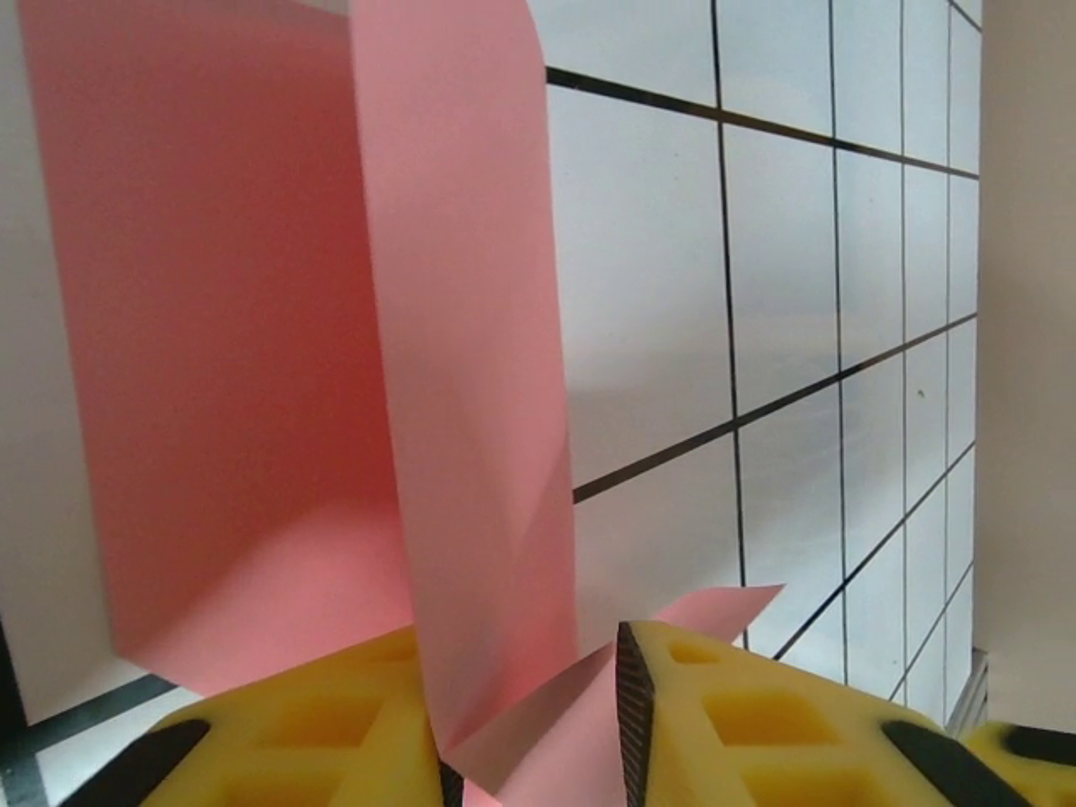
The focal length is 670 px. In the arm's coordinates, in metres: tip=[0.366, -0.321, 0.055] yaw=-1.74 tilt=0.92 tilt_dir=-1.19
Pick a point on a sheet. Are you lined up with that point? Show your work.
Sheet: at (254, 337)
Going straight down, the gripper lands at: (374, 588)
Gap right in the image ≈ -0.022 m
Gap up in the image ≈ 0.045 m
Image right, in the arm's axes = (cos(yaw), sin(yaw)) = (cos(-1.74), sin(-1.74)) = (-0.168, -0.986)
Image up, in the arm's axes = (-sin(yaw), cos(yaw)) = (0.986, -0.168)
Move = gap right × image right + gap up × image up = -0.022 × (-0.168, -0.986) + 0.045 × (0.986, -0.168) = (0.048, 0.014) m
Target = tip + move = (0.366, -0.321) + (0.048, 0.014) = (0.414, -0.307) m
Distance to move = √(0.048² + 0.014²) = 0.050 m
Lined up (within 0.02 m)? 0.050 ≥ 0.02, so no
